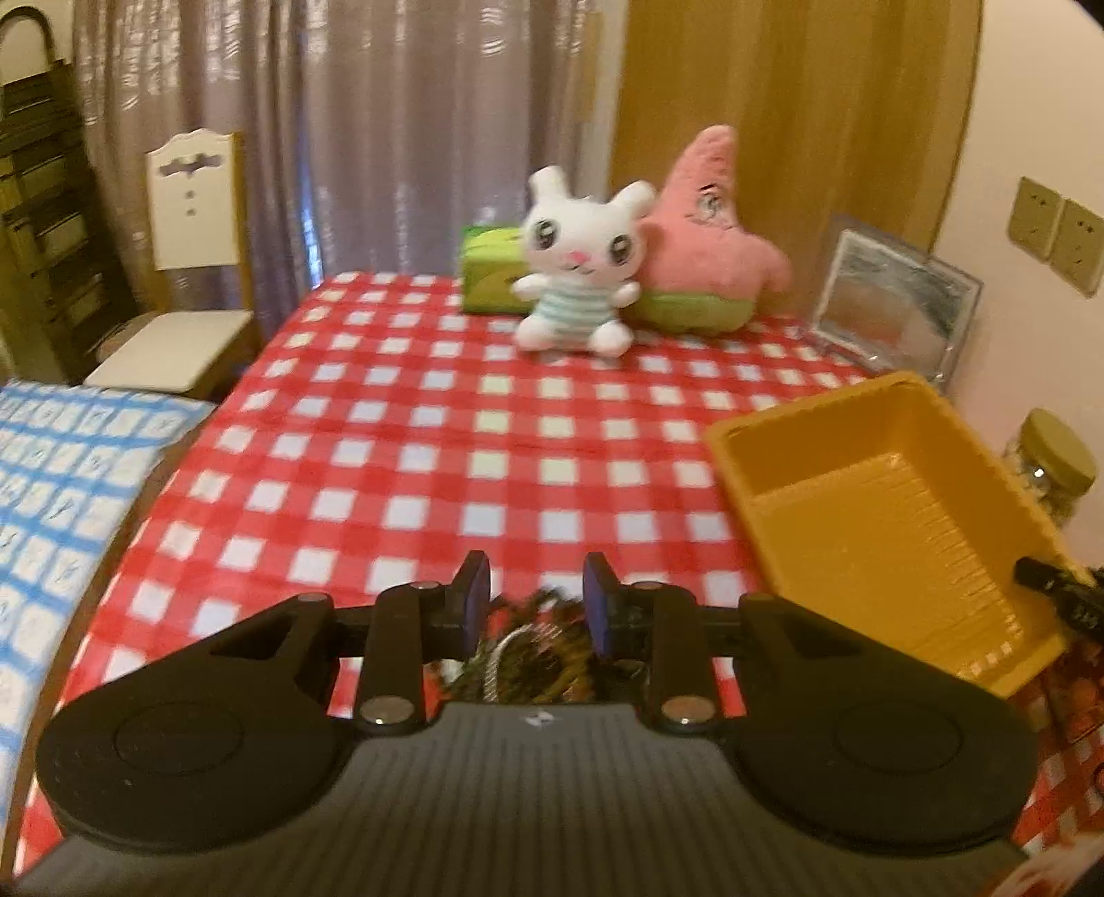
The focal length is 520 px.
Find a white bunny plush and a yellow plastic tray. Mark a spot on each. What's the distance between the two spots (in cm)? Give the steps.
White bunny plush: pixel (584, 247), depth ≈ 45.2 cm
Yellow plastic tray: pixel (880, 515), depth ≈ 34.8 cm
Offset in the image plane ≈ 33.5 cm
Depth offset = 45.2 - 34.8 = 10.4 cm
Total distance = √(offset in the image plane² + depth offset²) = √(33.5² + 10.4²) = 35.1 cm
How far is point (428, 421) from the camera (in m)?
0.422
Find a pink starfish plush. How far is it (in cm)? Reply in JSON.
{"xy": [699, 250], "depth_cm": 48.8}
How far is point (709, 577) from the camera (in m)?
0.322
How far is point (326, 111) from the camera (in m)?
1.162
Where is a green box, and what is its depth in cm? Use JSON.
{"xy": [492, 263], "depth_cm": 52.0}
